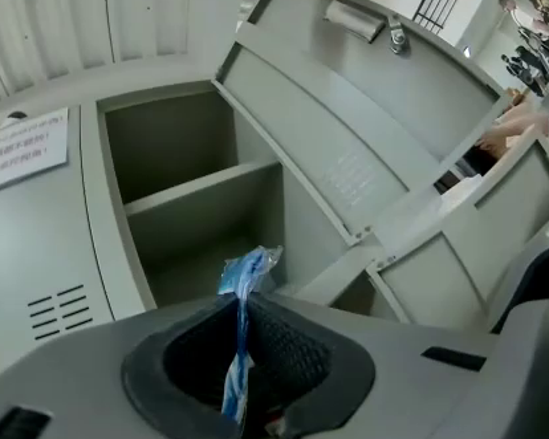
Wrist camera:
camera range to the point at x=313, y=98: 26.0 cm
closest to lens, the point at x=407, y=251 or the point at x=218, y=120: The point at x=407, y=251
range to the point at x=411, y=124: 20.4 cm
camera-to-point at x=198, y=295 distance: 53.2 cm
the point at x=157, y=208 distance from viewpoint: 26.1 cm
